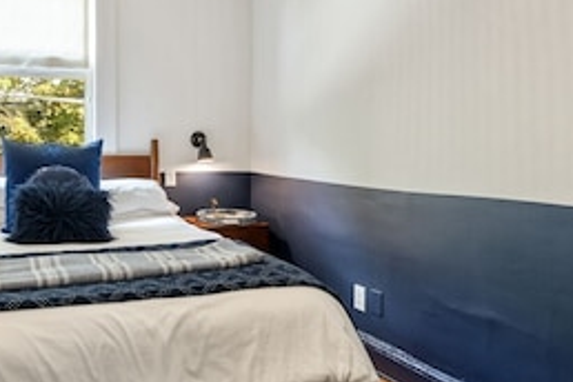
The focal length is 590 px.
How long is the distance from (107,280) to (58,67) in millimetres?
2142

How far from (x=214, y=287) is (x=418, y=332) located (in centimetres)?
132

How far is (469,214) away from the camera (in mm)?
2663

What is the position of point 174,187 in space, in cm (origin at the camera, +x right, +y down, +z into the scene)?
(-79, -3, 402)

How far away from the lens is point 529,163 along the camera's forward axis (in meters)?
2.41

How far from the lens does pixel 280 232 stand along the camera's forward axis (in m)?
3.96

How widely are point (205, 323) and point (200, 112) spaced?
244 cm

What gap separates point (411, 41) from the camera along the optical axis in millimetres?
2858

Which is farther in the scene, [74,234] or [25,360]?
[74,234]

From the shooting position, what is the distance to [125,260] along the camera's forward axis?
2098 millimetres

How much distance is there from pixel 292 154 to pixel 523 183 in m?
1.61

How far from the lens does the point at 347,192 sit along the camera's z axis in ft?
11.0

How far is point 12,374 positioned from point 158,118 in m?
2.57

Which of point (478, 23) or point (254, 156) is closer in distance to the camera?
point (478, 23)

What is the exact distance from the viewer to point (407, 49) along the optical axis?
289 centimetres

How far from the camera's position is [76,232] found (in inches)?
104

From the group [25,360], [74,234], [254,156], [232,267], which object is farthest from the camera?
[254,156]

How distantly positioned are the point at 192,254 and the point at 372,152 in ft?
4.19

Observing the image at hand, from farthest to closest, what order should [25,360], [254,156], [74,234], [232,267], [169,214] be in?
1. [254,156]
2. [169,214]
3. [74,234]
4. [232,267]
5. [25,360]

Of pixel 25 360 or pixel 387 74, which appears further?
pixel 387 74

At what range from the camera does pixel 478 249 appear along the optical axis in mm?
2641

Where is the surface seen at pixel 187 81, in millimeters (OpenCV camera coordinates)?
(-705, -773, 4012)

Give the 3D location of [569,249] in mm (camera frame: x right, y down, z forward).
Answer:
(932, 183, 2316)
